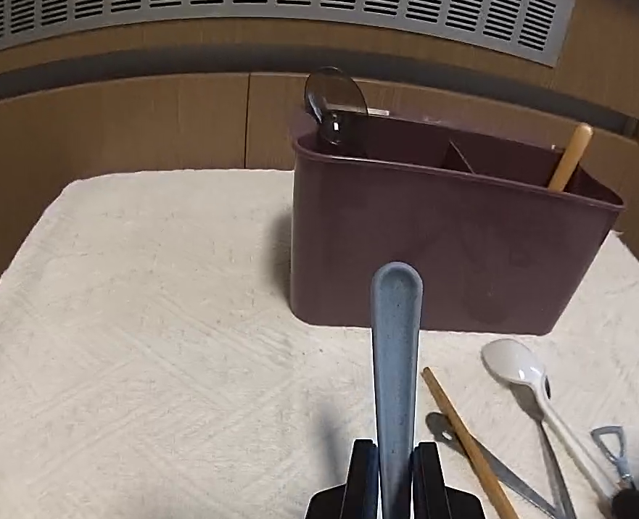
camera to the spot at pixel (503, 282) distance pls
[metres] 0.242
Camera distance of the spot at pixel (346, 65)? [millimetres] 393
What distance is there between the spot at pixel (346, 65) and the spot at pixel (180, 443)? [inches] 13.6
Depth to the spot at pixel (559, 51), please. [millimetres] 372
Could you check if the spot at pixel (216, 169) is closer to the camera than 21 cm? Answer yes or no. No.
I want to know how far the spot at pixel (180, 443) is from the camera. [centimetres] 18.9
